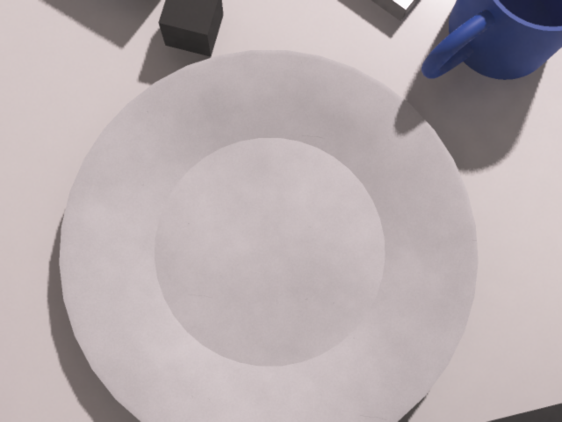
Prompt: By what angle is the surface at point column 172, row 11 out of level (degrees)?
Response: Roughly 0°.

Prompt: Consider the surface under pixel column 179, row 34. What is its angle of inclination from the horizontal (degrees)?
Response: Roughly 90°.

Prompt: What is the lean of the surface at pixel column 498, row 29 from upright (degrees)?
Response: Roughly 1°.

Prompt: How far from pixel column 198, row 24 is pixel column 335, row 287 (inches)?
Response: Roughly 7 inches.

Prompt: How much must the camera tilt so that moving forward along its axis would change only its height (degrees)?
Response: Roughly 12°.

